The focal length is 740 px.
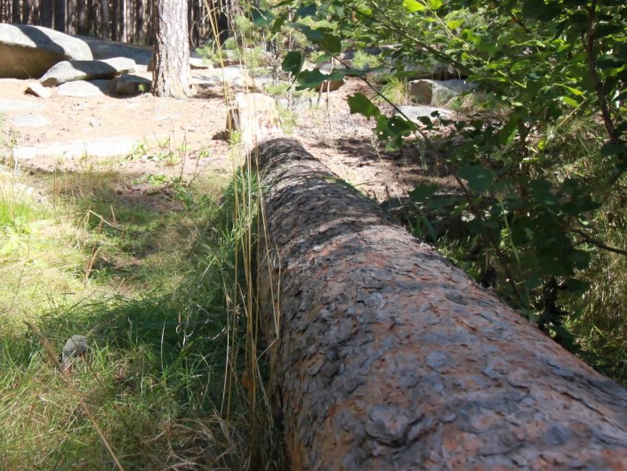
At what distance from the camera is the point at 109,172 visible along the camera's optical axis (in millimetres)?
5735

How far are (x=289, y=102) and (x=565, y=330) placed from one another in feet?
11.5

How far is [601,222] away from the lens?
2964 millimetres

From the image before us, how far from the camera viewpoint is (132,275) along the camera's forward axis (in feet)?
11.7

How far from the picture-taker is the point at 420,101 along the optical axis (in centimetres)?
878

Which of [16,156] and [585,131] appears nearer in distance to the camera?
[585,131]

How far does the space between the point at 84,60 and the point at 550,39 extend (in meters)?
10.8

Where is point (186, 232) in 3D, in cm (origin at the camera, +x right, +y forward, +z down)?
(-76, 427, -2)

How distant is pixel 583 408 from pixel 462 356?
0.79 feet

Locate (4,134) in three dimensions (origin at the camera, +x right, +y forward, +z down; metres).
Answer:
(-2.92, 6.59, -0.95)

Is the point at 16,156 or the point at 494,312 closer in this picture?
the point at 494,312

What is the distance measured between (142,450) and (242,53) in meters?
1.21

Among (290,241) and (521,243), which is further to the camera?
(290,241)

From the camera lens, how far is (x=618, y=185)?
107 inches

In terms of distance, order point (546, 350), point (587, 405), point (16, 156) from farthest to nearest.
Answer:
point (16, 156), point (546, 350), point (587, 405)

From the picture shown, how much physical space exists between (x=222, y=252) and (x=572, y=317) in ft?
4.61

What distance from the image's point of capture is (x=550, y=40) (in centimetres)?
226

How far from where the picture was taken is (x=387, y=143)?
2.35 m

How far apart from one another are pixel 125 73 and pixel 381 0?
8.80 metres

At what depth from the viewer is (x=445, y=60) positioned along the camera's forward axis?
2.45 meters

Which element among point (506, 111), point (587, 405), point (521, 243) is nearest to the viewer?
point (587, 405)

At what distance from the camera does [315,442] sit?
1450mm

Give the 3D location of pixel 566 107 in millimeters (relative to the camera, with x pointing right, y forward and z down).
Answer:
(846, 2611, -446)
